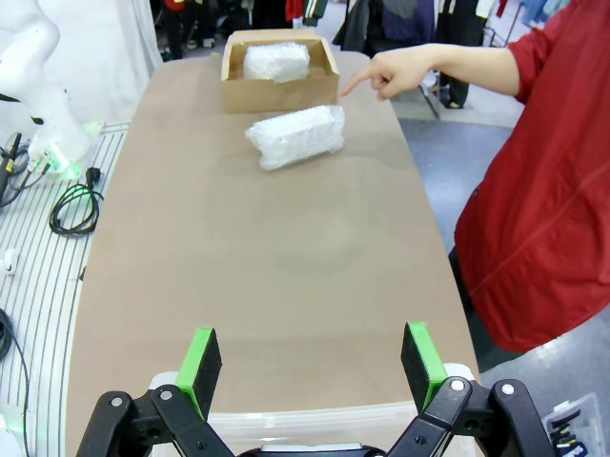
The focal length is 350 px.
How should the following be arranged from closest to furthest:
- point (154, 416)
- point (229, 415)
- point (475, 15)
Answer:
point (154, 416) → point (229, 415) → point (475, 15)

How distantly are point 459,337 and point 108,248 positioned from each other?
22.64 inches

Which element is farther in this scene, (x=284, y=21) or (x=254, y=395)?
(x=284, y=21)

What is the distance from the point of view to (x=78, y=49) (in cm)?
137.9

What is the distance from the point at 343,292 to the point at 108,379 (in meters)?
0.365

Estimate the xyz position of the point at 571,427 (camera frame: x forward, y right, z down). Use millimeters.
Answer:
(1087, 1252, 903)

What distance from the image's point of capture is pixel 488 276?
1.843 ft

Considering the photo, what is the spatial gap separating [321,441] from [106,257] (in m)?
0.433

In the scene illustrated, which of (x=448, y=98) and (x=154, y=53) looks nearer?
(x=154, y=53)

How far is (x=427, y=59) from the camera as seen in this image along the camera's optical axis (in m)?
0.487

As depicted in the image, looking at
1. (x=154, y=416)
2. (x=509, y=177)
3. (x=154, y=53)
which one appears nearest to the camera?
(x=154, y=416)

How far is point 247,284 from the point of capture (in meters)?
0.498

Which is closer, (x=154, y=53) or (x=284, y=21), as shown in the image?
(x=154, y=53)

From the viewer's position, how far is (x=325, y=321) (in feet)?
1.549

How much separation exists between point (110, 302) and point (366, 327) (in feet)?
1.266

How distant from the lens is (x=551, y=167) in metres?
0.395

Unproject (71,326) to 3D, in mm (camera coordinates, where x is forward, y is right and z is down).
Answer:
(570, -469, 181)

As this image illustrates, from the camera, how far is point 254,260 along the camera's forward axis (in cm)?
52.0

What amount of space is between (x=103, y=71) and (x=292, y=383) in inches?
76.81

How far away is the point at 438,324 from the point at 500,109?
8.533ft

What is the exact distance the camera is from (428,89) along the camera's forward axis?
7.849 ft

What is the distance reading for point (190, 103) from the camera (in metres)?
0.734

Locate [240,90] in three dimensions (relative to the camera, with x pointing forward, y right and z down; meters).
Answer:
(0.665, -0.133, -0.300)
